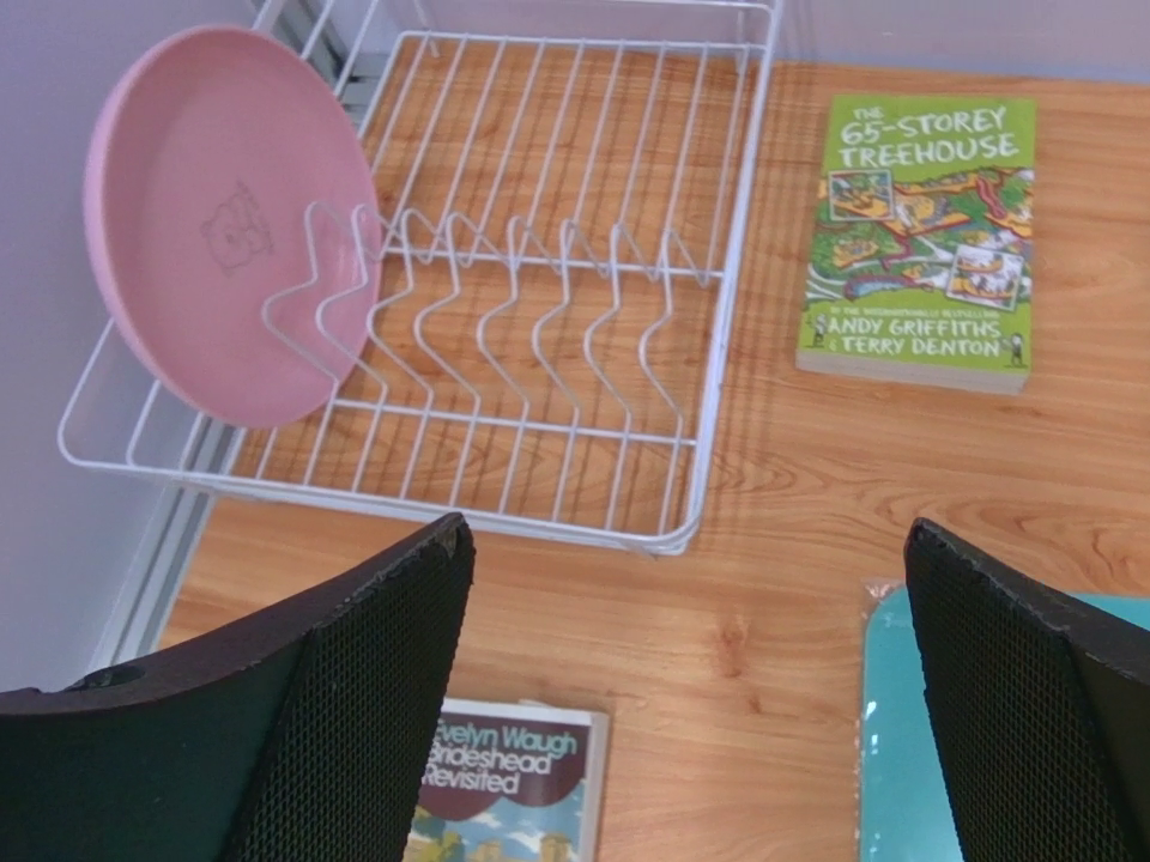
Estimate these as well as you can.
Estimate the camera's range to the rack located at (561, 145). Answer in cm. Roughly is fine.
55 cm
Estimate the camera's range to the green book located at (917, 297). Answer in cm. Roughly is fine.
46 cm
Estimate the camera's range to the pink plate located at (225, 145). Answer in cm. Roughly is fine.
39 cm
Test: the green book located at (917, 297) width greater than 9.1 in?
nope
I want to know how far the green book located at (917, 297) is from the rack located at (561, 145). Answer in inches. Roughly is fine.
11 in
